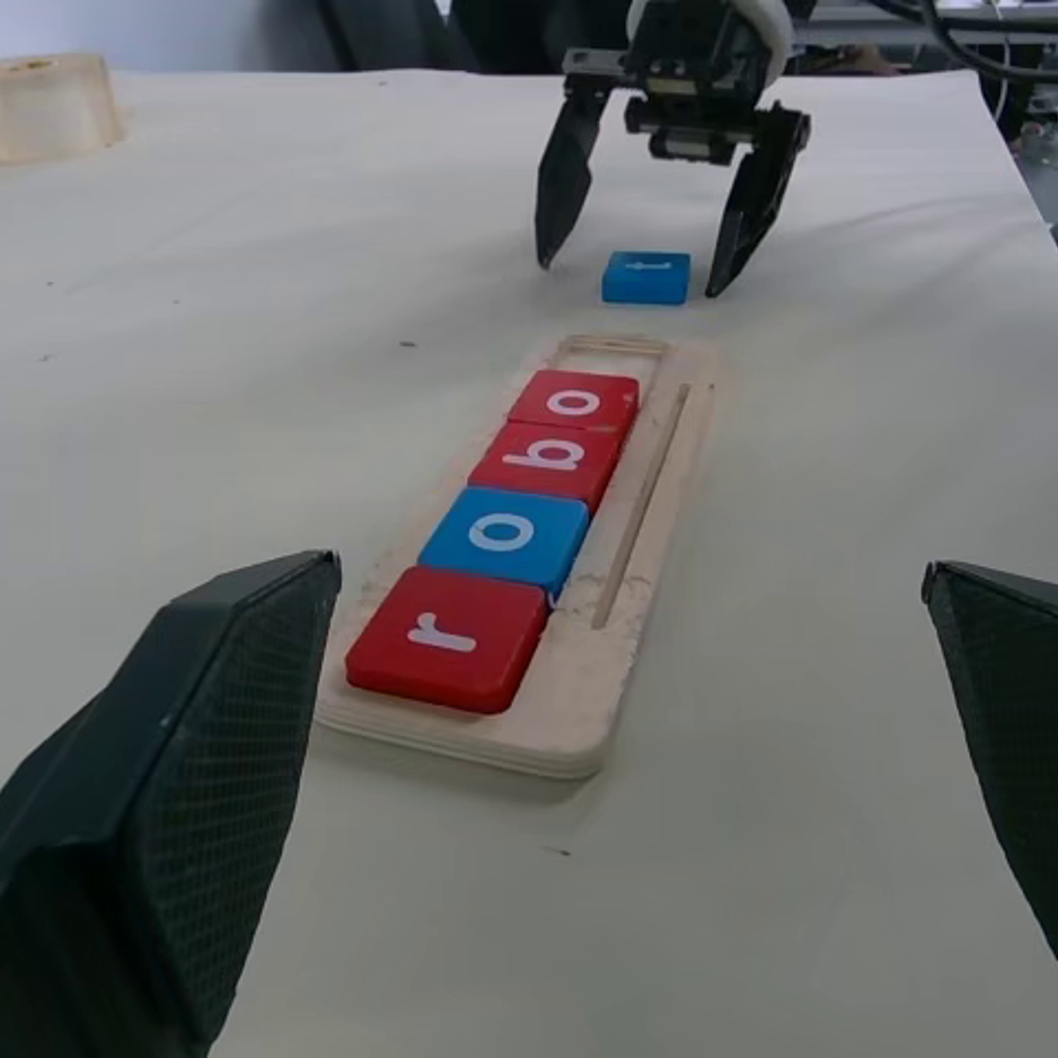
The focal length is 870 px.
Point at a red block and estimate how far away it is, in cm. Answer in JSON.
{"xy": [452, 638], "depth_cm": 18.0}
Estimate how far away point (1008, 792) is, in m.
0.084
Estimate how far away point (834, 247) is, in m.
0.391
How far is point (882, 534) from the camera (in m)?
0.227
